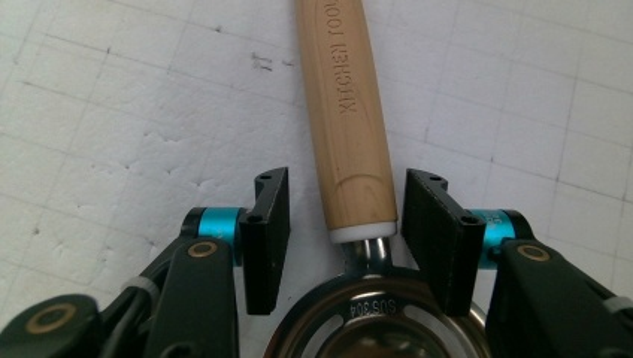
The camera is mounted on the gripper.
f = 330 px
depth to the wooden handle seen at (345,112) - 95 mm.
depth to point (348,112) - 95 mm.
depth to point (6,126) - 113 mm.
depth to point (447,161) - 113 mm.
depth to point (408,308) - 95 mm.
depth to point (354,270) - 94 mm.
